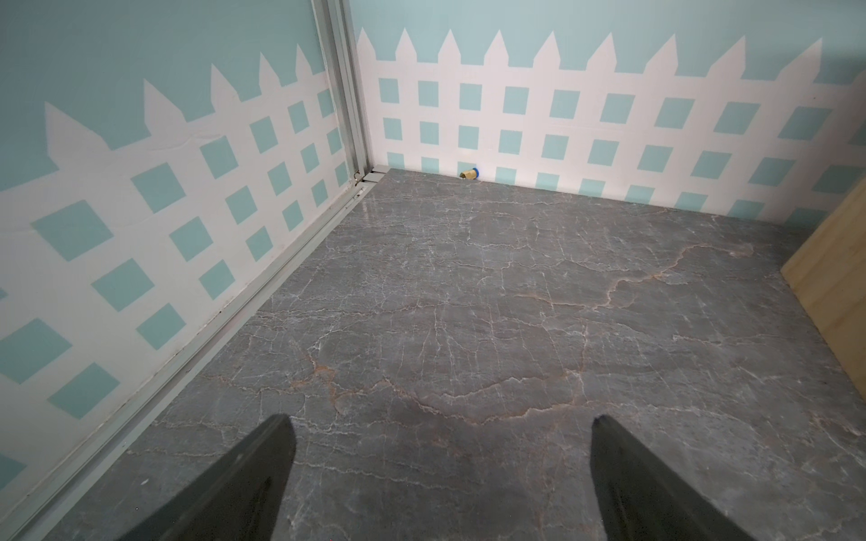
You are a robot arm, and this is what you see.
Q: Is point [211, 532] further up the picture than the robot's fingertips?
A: No
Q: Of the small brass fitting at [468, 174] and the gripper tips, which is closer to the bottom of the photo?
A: The gripper tips
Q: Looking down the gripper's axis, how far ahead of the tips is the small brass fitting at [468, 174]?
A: 39.3 cm
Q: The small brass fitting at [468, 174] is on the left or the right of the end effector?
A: Right
